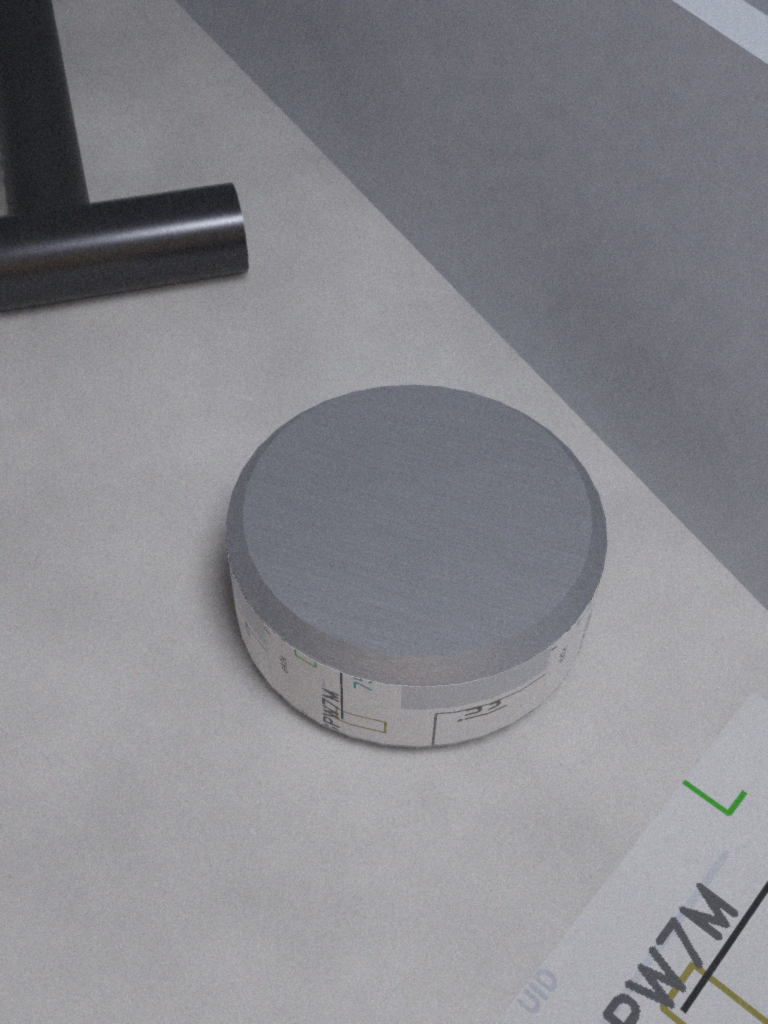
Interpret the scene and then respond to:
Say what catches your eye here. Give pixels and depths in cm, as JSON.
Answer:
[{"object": "can", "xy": [414, 563], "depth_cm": 24.7}]

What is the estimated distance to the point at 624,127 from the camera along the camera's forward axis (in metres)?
0.258

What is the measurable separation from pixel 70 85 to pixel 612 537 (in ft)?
0.885

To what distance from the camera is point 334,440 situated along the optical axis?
26.9 centimetres

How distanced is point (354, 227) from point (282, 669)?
0.178 m

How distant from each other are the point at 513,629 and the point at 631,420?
89mm

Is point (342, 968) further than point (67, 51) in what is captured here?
No

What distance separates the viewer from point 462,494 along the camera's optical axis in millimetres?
259

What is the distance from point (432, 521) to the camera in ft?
0.835

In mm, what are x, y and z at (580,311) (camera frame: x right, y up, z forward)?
(51, 52, 302)

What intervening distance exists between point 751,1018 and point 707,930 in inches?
0.70

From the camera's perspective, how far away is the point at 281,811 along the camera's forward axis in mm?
249

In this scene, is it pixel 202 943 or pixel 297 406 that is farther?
pixel 297 406

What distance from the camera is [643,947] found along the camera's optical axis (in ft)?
0.760

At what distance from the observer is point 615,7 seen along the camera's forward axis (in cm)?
24.5

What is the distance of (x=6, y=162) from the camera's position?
0.360 metres

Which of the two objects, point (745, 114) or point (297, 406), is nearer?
point (745, 114)

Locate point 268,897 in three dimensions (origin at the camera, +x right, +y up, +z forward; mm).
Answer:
(-24, -79, 237)
